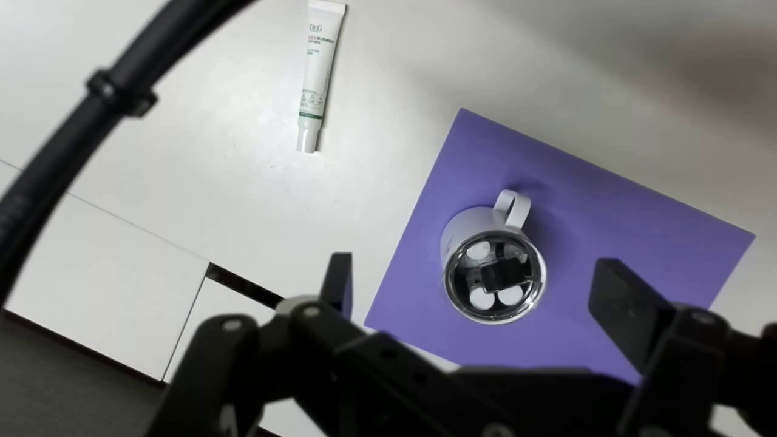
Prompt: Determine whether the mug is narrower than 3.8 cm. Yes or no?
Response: No.

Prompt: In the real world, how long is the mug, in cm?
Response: 11.5

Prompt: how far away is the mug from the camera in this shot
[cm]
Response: 37.8

